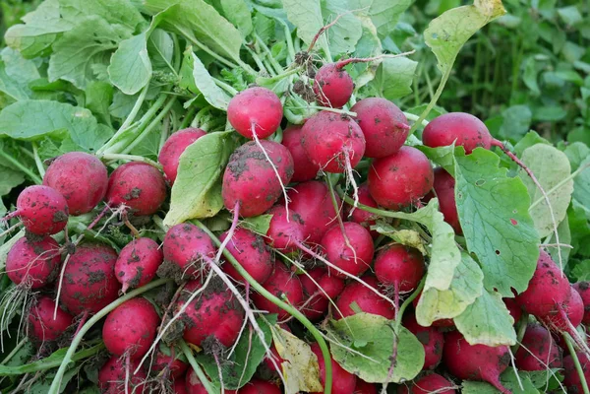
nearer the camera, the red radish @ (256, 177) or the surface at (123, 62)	The red radish @ (256, 177).
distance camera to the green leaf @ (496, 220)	16.4 in.
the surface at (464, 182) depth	16.6 in.
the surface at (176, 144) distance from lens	16.9 in.
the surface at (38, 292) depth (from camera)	16.1 in.
